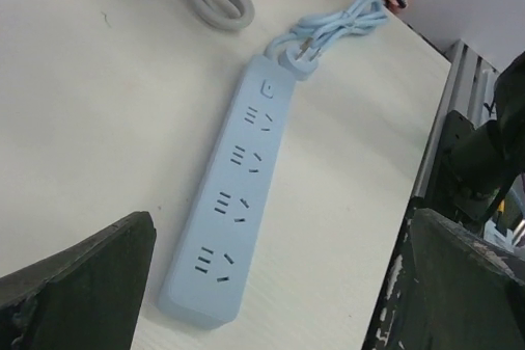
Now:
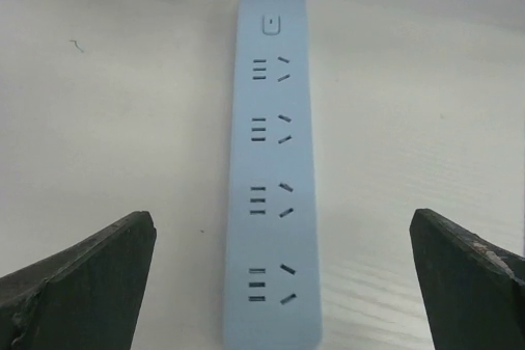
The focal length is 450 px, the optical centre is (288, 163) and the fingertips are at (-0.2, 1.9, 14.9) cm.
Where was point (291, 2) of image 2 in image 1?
[285, 82]
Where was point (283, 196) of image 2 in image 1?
[241, 208]
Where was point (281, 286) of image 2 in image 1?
[221, 268]
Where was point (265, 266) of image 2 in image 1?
[213, 250]
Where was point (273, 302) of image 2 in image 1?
[211, 277]
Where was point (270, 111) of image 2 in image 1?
[249, 147]
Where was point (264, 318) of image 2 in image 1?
[202, 285]
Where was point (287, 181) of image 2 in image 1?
[247, 199]
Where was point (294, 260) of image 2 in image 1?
[235, 254]
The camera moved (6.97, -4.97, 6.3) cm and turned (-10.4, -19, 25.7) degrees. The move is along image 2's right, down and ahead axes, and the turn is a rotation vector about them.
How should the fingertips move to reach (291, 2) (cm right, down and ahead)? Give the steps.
In image 1: (285, 82)
Lens distortion: small
With the camera's turn undone = (285, 82) rotated by (10.4, 19, -25.7) degrees = (380, -34)
Disparity in x = 380 − 291 = 89 px
Pixels from centre = 380 − 288 = 92 px
Depth = (focal length × move right − pixels from centre × move ahead) / disparity = (450 × 6.97 − 92 × 6.3) / 89 = (3136.5 − 579.6) / 89 = 2556.9 / 89 = 28.7 cm
Right of the camera = (x − centre x) × depth / focal length = (291 − 288) × 28.7 / 450 = 0.2 cm
Down from the camera = (y − centre y) × depth / focal length = (2 − 163) × 28.7 / 450 = -10.3 cm
Offset = (right, down, depth) − fingertips = (0.2, -10.3, 28.7) − (-0.2, 1.9, 14.9) = (0.4, -12.2, 13.8) cm
Between the fingers? no
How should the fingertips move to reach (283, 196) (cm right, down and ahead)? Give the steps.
In image 1: (241, 208)
Lens distortion: small
With the camera's turn undone = (241, 208) rotated by (10.4, 19, -25.7) degrees = (394, 111)
Disparity in x = 394 − 283 = 111 px
Pixels from centre = 394 − 288 = 106 px
Depth = (focal length × move right − pixels from centre × move ahead) / disparity = (450 × 6.97 − 106 × 6.3) / 111 = (3136.5 − 667.8) / 111 = 2468.7 / 111 = 22.2 cm
Right of the camera = (x − centre x) × depth / focal length = (283 − 288) × 22.2 / 450 = -0.2 cm
Down from the camera = (y − centre y) × depth / focal length = (196 − 163) × 22.2 / 450 = 1.6 cm
Offset = (right, down, depth) − fingertips = (-0.2, 1.6, 22.2) − (-0.2, 1.9, 14.9) = (0.0, -0.3, 7.3) cm
Between the fingers? no
